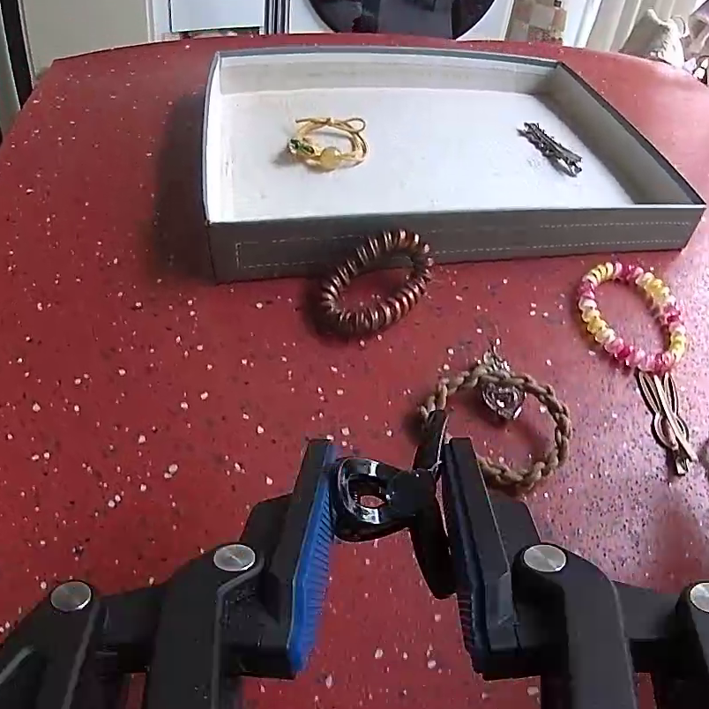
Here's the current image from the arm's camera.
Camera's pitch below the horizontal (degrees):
53
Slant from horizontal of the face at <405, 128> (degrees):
1
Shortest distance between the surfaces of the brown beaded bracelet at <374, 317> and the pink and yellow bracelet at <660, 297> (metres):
0.080
